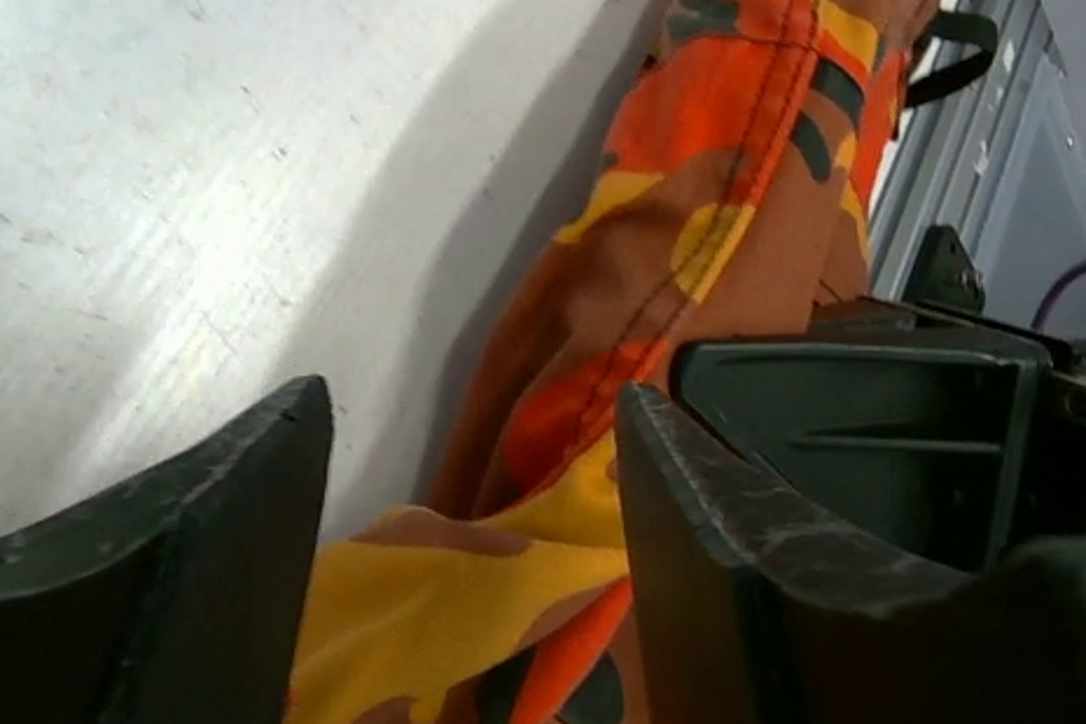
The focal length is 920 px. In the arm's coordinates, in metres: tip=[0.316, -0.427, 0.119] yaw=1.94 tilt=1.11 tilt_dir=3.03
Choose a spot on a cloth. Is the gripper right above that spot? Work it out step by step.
Cloth: pixel (465, 713)
Going straight down, the gripper lands at: (206, 380)
Offset right in the picture ≈ 0.028 m
Offset up in the picture ≈ -0.067 m
Picture right, in the arm's axes = (cos(yaw), sin(yaw)) = (cos(1.94), sin(1.94)) = (-0.361, 0.933)
Picture up, in the arm's axes = (-sin(yaw), cos(yaw)) = (-0.933, -0.361)
Move = offset right × picture right + offset up × picture up = 0.028 × (-0.361, 0.933) + (-0.067) × (-0.933, -0.361) = (0.052, 0.050) m
Goal = tip + move = (0.316, -0.427) + (0.052, 0.050) = (0.368, -0.377) m
Distance to move = √(0.052² + 0.050²) = 0.072 m
Lined up (within 0.02 m)? 0.072 ≥ 0.02, so no
